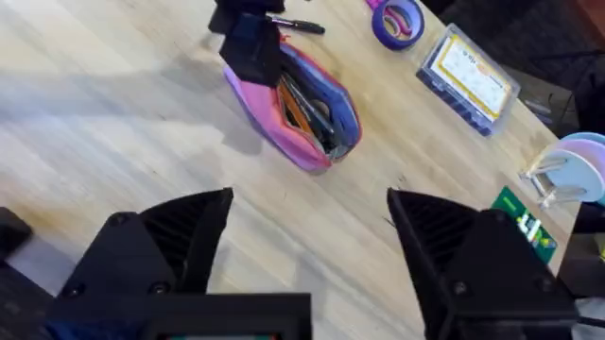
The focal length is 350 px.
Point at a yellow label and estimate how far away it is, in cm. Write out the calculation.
Pixel: (469, 76)
Endpoints: (441, 49), (503, 103)
Apparent size = √((503 − 441)² + (103 − 49)²) = 82 px
Physical size ≈ 16.1 cm
Distance = focal length × physical size ÷ apparent size = 350 × 16.1 ÷ 82 = 68.7 cm
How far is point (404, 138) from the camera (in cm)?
61.1
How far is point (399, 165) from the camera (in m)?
0.595
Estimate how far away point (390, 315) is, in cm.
52.7
